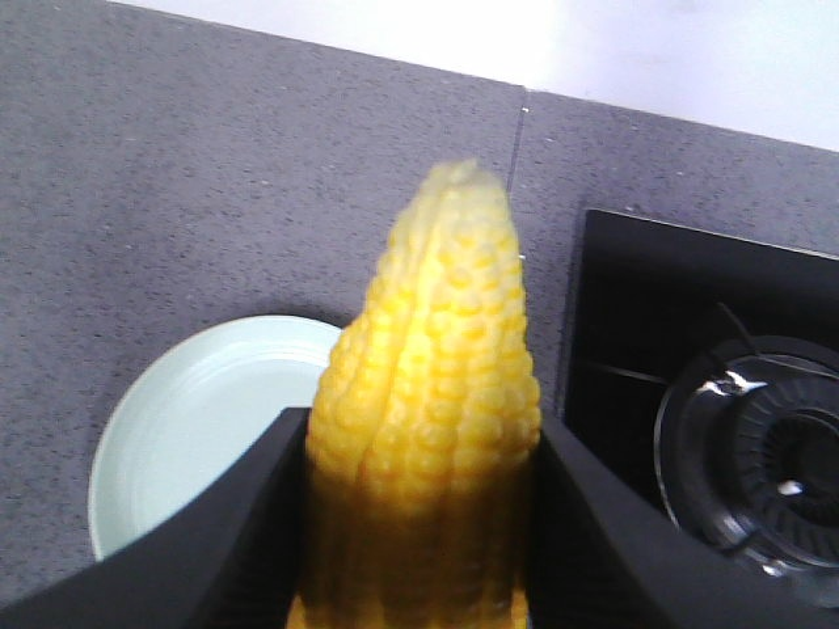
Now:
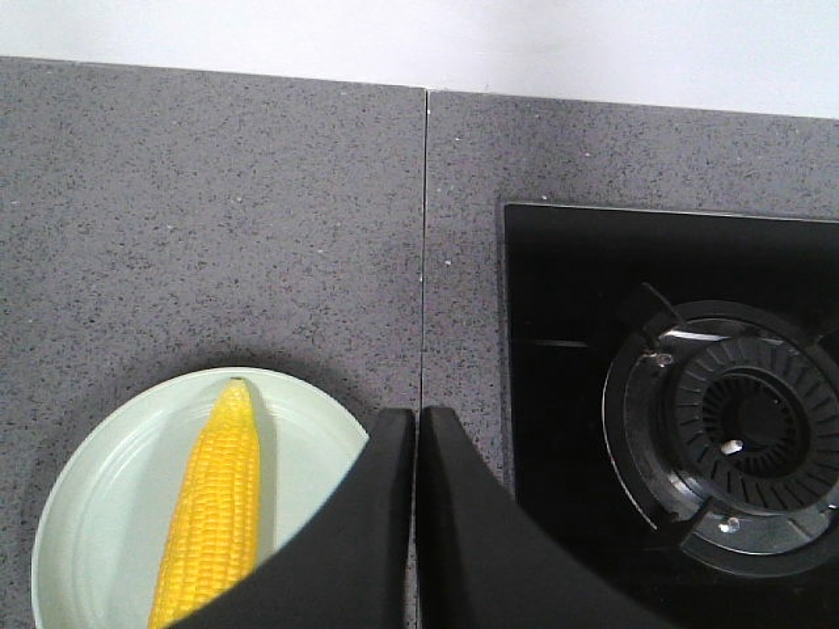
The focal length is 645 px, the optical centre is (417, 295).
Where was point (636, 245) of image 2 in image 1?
[718, 270]
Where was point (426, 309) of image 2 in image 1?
hidden
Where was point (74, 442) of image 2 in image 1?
[147, 363]
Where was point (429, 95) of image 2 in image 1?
[528, 93]
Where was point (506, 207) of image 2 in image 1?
[589, 212]
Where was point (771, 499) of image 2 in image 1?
[824, 549]
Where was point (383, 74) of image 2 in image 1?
[488, 68]
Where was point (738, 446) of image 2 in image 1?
[797, 488]
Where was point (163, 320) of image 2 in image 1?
[245, 266]
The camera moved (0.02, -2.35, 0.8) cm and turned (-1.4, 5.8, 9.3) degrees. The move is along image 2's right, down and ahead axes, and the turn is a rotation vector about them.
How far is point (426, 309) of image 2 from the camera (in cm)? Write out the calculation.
Match in image 1: hidden, so can't triangulate
Depth by eye ≈ 44.5 cm
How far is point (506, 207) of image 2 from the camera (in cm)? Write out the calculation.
Match in image 1: (589, 212)
Lens distortion: small
With the camera's turn undone = (589, 212) rotated by (1.4, -5.8, -9.3) degrees = (505, 177)
Disparity in y = 177 - 207 = -30 px
Pixels from centre = 177 - 295 = -118 px
Depth = (focal length × move down - pixels from centre × move ahead) / disparity = (645 × (-2.35) - (-118) × 0.8) / (-30) = (-1515.75 - (-94.4)) / (-30) = -1421.35 / (-30) = 47.4 cm
